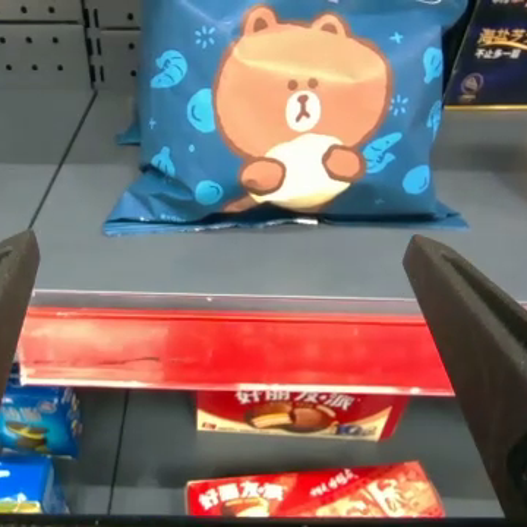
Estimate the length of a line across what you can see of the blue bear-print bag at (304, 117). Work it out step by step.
Real span ≈ 16.4 cm
Edges: (138, 117), (439, 117)
Span in pixels = 439 − 138 = 301 px
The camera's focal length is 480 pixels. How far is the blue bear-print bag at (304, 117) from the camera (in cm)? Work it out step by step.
Depth = focal length × real span ÷ span in pixels = 480 × 16.4 ÷ 301 = 26.2 cm
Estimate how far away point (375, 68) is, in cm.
24.1
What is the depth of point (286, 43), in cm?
23.1
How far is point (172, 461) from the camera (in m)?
0.61
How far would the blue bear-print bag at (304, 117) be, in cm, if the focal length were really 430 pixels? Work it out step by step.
Depth = focal length × real span ÷ span in pixels = 430 × 16.4 ÷ 301 = 23.4 cm
